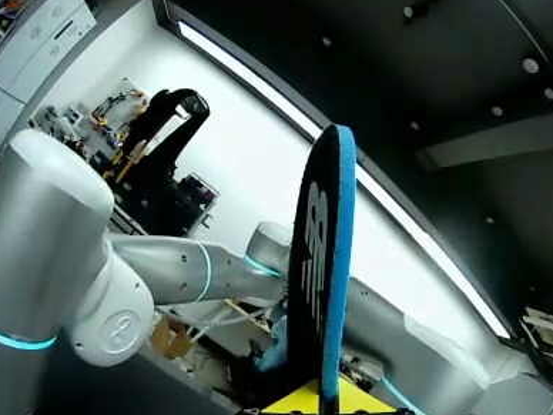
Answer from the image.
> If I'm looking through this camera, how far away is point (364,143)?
3.00m
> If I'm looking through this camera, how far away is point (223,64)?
3.27m
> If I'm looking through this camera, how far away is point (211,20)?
2.83m
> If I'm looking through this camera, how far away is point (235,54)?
2.83m
